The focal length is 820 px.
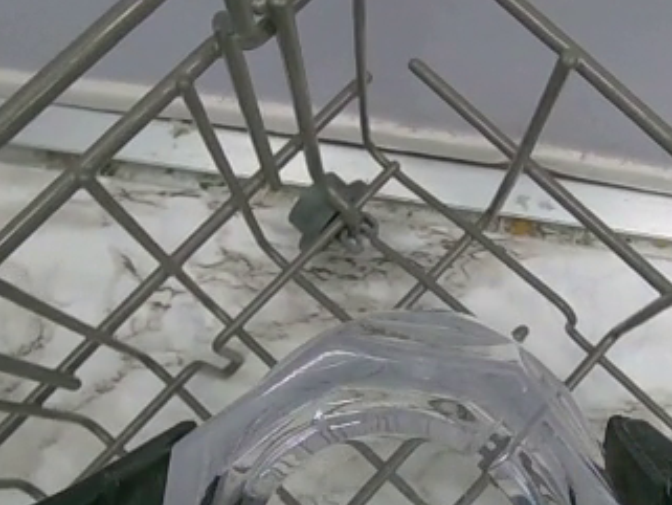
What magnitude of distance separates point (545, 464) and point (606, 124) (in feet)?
0.830

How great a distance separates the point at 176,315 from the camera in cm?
33.9

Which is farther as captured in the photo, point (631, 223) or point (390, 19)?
point (631, 223)

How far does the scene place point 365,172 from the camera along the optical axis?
35.2 centimetres

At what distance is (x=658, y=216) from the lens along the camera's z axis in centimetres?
35.0

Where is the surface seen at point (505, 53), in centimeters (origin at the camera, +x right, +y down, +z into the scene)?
(6.1, -7.1, 29.5)

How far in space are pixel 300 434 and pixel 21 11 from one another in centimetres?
27.2

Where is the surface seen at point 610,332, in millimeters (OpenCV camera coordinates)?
(112, 32, 324)

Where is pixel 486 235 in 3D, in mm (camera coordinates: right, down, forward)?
(64, -7, 345)

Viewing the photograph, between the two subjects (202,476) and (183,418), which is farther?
(183,418)

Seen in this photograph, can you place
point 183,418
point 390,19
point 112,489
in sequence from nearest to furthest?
point 112,489 → point 390,19 → point 183,418

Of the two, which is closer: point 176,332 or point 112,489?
point 112,489

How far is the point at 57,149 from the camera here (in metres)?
0.366

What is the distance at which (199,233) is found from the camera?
0.264 metres

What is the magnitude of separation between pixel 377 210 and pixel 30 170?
144 millimetres

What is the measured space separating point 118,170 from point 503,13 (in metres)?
0.175

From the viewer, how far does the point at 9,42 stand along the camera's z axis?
1.173 ft

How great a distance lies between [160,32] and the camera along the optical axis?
0.335 m

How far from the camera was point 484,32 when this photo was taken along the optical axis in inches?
11.25

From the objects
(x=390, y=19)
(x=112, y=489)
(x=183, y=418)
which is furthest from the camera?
(x=183, y=418)

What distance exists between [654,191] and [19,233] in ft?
0.888

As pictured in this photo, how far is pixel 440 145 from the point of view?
0.357m

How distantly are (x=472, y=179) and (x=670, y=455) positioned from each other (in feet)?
0.827
